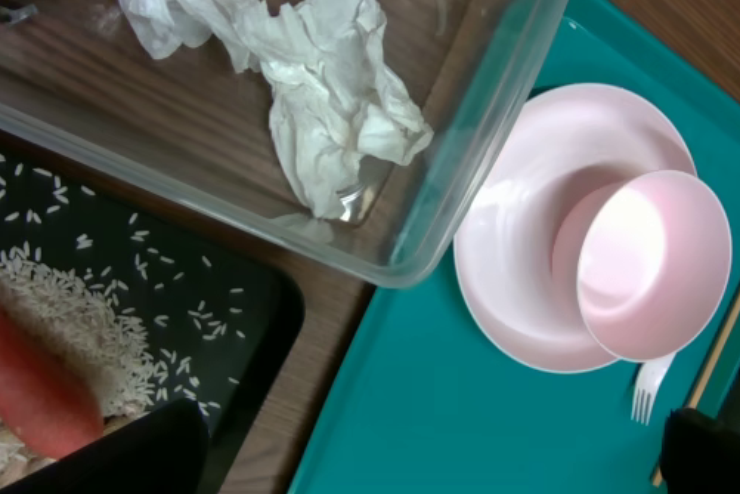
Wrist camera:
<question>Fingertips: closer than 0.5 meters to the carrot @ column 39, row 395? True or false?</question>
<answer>true</answer>
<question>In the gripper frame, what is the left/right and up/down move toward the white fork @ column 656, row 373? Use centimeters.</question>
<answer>16.9 centimeters right, then 16.9 centimeters down</answer>
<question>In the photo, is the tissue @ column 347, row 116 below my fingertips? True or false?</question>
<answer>false</answer>
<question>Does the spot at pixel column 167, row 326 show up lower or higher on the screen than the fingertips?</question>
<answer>higher</answer>
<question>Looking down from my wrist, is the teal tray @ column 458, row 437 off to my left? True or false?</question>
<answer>false</answer>
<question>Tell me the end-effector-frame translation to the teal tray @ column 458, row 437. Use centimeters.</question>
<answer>1.6 centimeters right, then 18.3 centimeters down, then 16.9 centimeters forward</answer>
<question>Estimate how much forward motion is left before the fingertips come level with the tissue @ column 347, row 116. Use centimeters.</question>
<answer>19.4 centimeters</answer>
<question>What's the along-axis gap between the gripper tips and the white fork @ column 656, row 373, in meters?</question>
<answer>0.218 meters</answer>
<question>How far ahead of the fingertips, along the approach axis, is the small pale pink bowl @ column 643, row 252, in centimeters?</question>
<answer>24.0 centimeters</answer>
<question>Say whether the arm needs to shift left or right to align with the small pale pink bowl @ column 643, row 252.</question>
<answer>right</answer>
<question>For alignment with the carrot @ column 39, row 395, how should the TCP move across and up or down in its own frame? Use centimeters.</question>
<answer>18.8 centimeters left, then 8.6 centimeters down</answer>
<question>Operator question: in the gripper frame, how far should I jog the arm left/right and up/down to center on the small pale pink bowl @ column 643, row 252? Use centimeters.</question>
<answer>14.9 centimeters right, then 7.7 centimeters down</answer>
